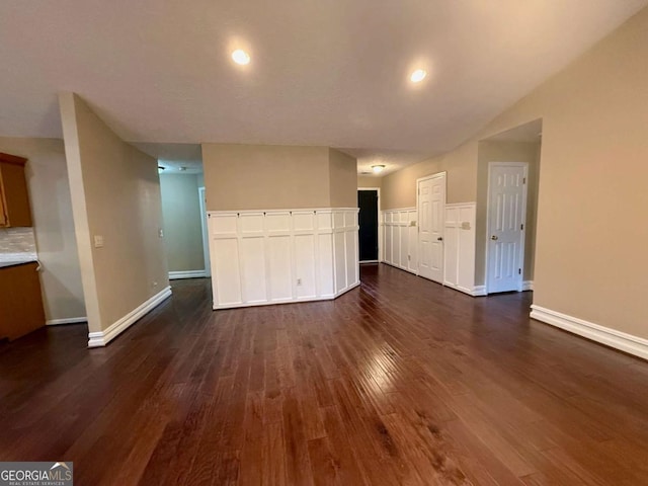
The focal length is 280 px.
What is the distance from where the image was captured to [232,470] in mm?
1425

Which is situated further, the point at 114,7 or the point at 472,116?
the point at 472,116

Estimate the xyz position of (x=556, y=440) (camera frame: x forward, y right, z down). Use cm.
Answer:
(156, 132, 112)

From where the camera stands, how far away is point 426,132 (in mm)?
4035

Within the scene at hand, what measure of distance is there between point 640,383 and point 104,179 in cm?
535

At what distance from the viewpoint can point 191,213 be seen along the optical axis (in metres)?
6.31

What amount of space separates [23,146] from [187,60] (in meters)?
2.56

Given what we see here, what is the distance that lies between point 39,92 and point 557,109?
5.34 meters

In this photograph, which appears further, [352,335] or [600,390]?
[352,335]

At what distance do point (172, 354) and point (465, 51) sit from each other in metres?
4.09

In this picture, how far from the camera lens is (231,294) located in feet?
13.3

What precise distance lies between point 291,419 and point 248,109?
3.14m

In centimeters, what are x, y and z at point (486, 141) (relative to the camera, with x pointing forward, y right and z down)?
(414, 244, -153)

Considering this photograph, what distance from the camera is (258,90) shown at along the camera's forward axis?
2961 millimetres

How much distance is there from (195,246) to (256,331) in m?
3.97

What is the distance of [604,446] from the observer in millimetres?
1520

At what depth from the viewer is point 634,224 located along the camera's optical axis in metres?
2.46

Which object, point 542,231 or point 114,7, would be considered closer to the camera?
point 114,7

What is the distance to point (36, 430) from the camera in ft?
5.69

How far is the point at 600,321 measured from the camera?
8.92ft

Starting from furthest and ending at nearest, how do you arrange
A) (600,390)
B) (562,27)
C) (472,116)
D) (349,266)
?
(349,266), (472,116), (562,27), (600,390)

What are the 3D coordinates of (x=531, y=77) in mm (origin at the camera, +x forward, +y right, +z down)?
(3068, 2302, -1840)

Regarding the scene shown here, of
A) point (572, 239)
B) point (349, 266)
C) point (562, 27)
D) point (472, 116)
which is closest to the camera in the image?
point (562, 27)
